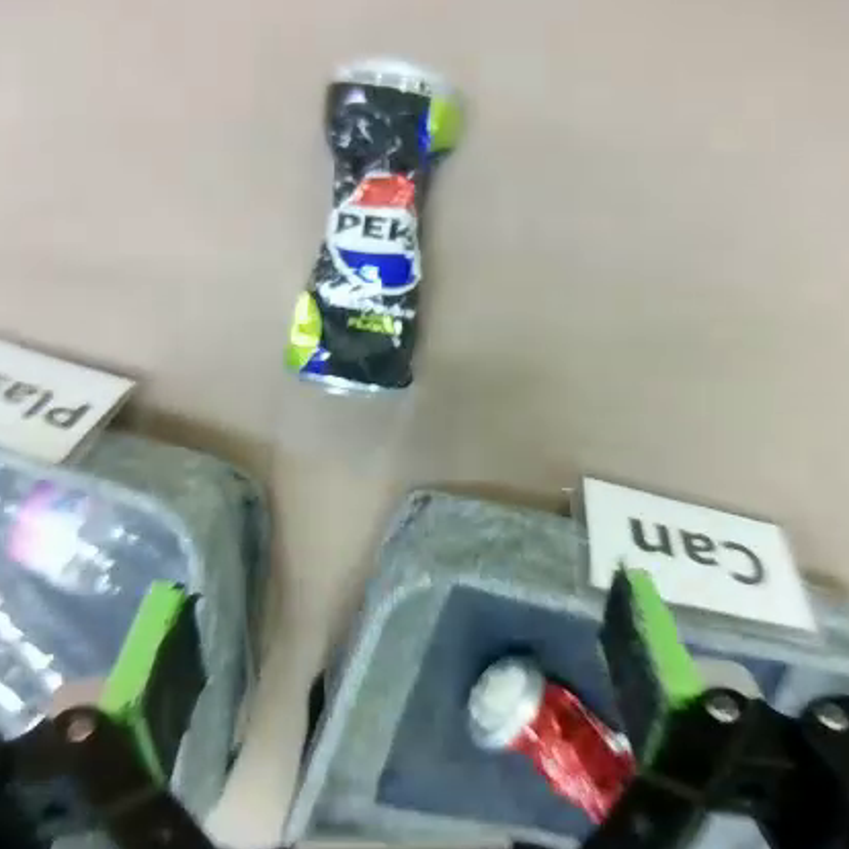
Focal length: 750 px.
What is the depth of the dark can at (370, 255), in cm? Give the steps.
True size ≈ 13.0 cm
Edge pixels: (349, 393), (401, 60)
Size in the image = √((401 − 349)² + (393 − 60)²) = 337 px
Distance from the camera = focal length × true size / size in the image = 750 × 13.0 / 337 = 28.9 cm
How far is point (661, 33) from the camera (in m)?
0.292
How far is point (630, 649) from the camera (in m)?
0.124
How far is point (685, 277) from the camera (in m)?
0.315
